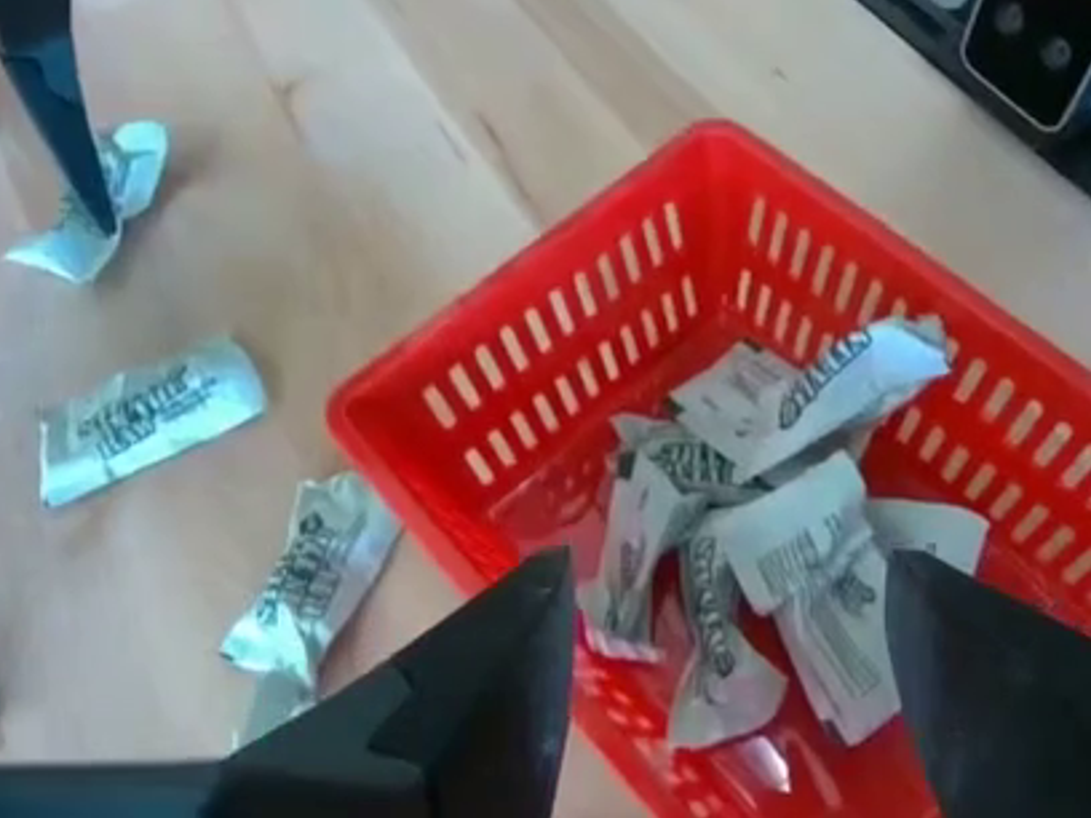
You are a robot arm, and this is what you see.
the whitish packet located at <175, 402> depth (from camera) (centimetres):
23.4
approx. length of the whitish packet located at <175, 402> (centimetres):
5.9
